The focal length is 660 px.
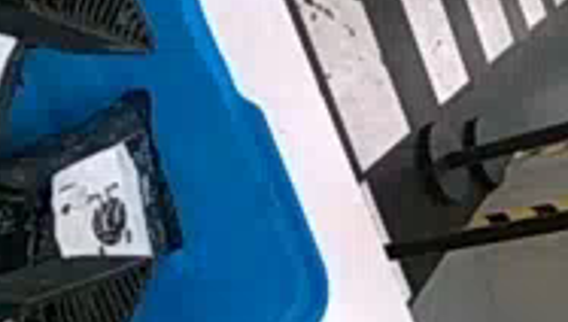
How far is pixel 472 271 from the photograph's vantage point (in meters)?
2.491

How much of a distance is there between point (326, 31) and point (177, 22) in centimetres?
174.8

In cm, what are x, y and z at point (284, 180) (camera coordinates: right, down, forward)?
(0.1, 1.0, 35.3)

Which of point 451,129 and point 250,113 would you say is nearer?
point 250,113

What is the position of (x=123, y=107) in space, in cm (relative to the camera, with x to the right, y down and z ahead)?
(-8.0, -2.7, 34.4)

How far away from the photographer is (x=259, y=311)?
350mm

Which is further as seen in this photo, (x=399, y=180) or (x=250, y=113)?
(x=399, y=180)

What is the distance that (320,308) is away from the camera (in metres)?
0.354

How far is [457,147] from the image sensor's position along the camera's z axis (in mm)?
2617

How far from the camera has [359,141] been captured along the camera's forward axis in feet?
6.778

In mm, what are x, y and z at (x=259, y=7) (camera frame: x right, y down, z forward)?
(-17, -119, 512)

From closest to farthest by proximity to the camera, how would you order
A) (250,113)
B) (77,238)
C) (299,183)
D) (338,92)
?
1. (77,238)
2. (250,113)
3. (299,183)
4. (338,92)

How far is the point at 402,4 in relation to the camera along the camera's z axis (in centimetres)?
254.6

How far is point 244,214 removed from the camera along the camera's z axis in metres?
0.354

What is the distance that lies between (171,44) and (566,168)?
8.799ft

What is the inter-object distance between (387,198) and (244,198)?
5.979ft

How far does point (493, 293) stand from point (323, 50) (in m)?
1.262

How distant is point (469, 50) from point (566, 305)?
1.248 metres

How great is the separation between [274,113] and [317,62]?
59.20 inches

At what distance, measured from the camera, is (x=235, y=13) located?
0.487 metres

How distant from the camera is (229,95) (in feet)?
1.129

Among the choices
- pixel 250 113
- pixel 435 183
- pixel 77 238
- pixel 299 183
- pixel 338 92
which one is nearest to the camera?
pixel 77 238
